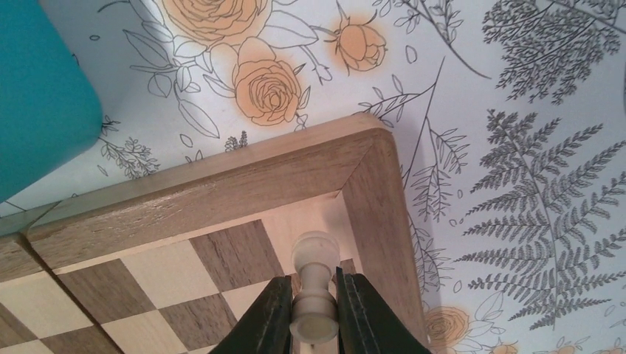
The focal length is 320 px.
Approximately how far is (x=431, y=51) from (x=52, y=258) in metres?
0.170

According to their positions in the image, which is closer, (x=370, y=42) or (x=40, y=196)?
(x=370, y=42)

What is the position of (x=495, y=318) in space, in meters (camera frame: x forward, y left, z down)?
(0.194, -0.112, 0.086)

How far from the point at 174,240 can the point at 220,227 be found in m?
0.019

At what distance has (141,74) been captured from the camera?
120mm

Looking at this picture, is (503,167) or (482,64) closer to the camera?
(482,64)

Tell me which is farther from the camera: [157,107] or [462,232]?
[462,232]

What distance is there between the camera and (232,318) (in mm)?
145

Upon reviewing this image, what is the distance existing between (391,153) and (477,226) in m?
0.081

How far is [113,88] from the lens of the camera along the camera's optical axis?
0.122m

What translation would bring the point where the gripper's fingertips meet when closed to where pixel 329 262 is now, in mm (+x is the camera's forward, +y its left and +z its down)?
(3, -3, -8)

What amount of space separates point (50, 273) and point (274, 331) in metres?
0.116

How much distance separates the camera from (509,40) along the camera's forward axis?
4.82 inches

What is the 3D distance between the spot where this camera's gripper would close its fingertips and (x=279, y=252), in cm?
3.9

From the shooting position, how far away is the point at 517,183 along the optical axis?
152 millimetres

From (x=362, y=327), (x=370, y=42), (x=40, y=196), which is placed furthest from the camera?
(x=40, y=196)

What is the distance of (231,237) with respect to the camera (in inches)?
4.95

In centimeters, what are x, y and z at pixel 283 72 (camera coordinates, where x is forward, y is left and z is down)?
(12.3, 1.2, -4.2)

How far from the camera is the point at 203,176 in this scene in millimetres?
117

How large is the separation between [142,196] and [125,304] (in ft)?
0.181

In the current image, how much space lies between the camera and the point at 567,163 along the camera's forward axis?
148 mm

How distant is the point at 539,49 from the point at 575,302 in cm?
16.0

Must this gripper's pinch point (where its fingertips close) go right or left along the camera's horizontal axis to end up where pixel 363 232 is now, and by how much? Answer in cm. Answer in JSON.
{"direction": "right", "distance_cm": 1.8}

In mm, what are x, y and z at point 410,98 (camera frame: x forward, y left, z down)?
(130, -39, -34)

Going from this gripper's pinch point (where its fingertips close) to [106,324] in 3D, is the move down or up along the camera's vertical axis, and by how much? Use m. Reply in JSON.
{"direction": "down", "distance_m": 0.032}

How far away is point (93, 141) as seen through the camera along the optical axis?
0.127 m

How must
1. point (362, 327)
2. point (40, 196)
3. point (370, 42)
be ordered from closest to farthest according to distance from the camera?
point (362, 327) < point (370, 42) < point (40, 196)
